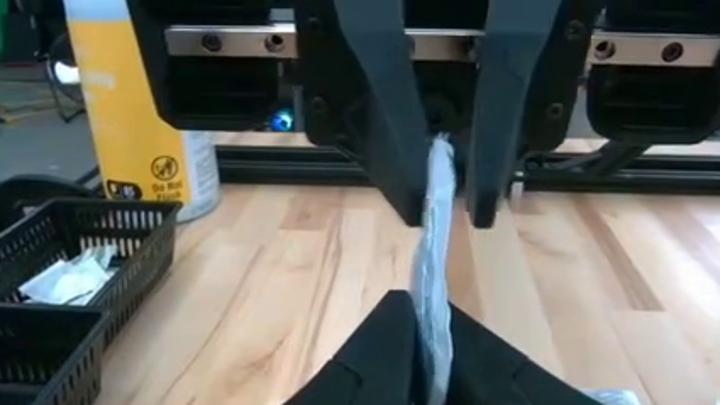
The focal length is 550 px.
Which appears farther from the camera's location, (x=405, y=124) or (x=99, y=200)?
(x=99, y=200)

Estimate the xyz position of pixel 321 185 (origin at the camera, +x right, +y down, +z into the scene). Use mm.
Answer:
(-43, -18, 608)

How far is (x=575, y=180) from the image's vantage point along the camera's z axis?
57.4cm

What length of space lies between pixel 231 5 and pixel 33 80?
5.502 m

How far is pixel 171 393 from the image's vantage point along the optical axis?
1.047 ft

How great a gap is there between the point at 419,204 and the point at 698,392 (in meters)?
0.292

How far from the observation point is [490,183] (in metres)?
0.124

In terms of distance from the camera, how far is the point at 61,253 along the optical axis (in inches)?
17.54

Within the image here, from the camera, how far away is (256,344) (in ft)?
1.179

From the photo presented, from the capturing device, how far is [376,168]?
0.429 ft

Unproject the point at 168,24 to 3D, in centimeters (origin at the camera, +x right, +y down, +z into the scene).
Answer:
(-5.9, -5.5, 17.1)

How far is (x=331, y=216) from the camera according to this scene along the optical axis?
53.5 centimetres

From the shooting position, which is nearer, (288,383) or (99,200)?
(288,383)

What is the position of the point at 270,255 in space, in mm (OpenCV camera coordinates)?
(-76, 45, 467)

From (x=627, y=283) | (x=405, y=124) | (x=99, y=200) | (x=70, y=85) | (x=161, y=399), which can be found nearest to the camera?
(x=405, y=124)

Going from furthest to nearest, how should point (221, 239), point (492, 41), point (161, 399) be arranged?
point (221, 239), point (161, 399), point (492, 41)

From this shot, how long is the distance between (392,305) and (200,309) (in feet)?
1.080

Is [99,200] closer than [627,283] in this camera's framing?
No

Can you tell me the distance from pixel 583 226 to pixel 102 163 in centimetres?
45.1

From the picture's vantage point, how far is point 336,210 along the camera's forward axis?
0.547 m

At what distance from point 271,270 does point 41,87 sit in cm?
492.8

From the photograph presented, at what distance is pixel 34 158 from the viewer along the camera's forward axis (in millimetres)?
3171
